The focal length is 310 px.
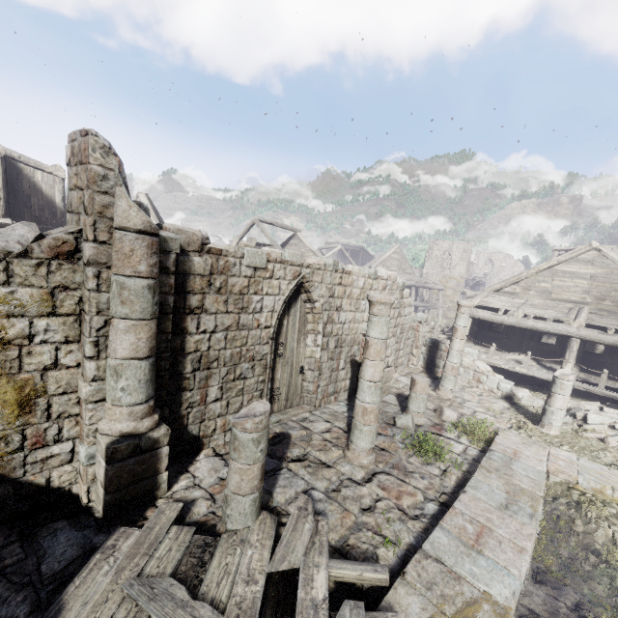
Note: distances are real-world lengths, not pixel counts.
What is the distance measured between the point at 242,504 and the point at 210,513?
1.26 metres

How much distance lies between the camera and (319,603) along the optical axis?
12.0ft

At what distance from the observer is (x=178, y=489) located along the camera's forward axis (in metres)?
5.84

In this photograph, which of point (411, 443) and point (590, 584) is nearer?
point (590, 584)

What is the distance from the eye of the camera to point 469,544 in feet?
16.5

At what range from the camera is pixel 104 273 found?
4648mm

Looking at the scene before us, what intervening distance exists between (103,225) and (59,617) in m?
4.75

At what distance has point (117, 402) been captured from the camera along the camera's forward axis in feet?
16.3

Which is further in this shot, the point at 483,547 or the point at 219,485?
the point at 219,485

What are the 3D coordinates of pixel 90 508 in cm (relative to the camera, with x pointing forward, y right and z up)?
(514, -364, -332)

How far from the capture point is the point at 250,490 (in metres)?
4.61

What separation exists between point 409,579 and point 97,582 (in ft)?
13.3

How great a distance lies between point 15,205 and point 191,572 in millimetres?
17199

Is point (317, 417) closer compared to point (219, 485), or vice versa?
point (219, 485)

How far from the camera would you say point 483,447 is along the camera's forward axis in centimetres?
905

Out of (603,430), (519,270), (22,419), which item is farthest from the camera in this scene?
(519,270)

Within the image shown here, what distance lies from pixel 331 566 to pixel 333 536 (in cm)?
109

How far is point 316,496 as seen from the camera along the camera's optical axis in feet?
19.9

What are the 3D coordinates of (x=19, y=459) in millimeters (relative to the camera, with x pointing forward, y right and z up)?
(4602, -4307, -2236)

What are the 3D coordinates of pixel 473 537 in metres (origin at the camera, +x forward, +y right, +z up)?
(5.14, 2.74, -3.80)

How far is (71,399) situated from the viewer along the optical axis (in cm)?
494

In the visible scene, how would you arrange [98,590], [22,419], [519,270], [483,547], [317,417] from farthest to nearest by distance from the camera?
[519,270], [317,417], [483,547], [22,419], [98,590]

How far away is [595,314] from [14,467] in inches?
819
